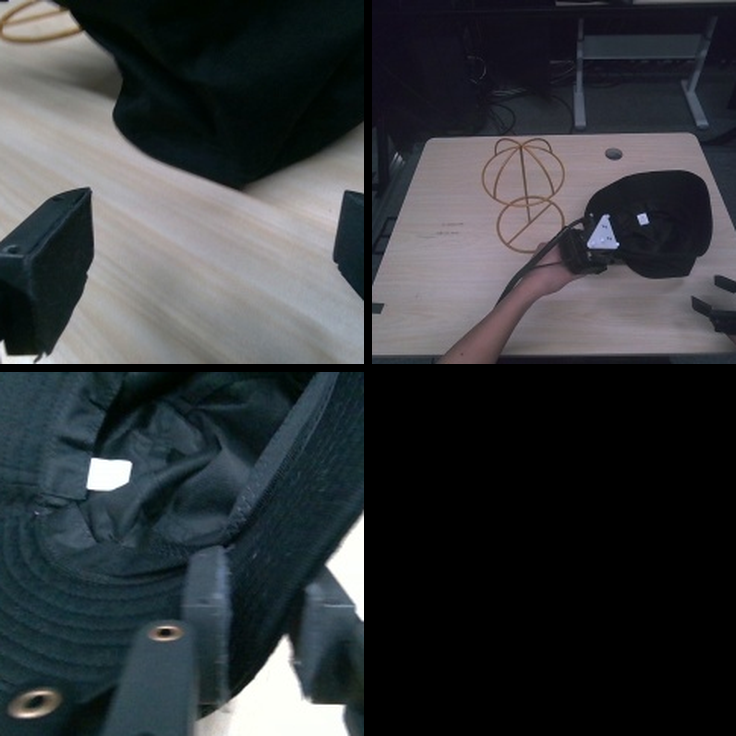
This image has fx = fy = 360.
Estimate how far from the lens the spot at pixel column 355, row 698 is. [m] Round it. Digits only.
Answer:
0.07
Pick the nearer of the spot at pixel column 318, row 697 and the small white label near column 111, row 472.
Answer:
spot at pixel column 318, row 697
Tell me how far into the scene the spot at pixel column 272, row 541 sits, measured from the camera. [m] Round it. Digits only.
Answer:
0.10
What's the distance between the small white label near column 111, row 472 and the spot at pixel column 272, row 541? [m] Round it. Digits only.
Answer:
0.17
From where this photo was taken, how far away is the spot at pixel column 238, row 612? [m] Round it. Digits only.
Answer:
0.10
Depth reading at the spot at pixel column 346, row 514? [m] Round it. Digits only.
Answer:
0.07
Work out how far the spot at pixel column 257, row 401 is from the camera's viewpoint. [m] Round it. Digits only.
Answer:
0.24
